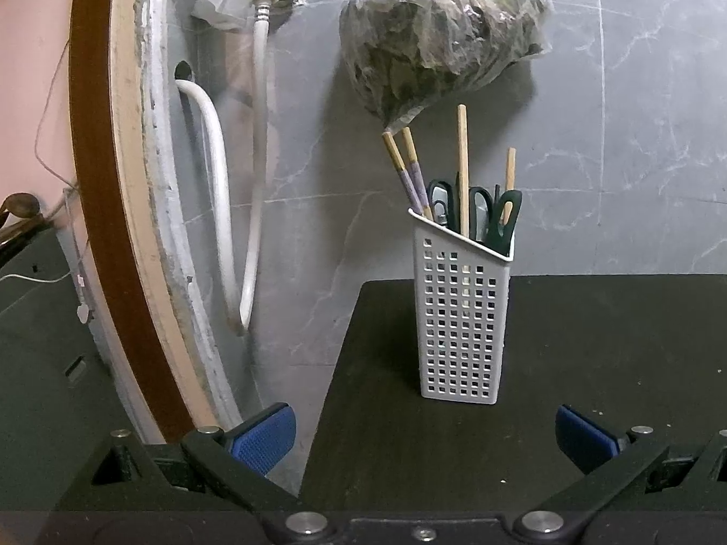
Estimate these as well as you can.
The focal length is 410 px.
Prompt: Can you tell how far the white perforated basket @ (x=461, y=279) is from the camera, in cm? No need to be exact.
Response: 31 centimeters

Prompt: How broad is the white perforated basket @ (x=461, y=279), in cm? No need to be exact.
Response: 7 centimeters

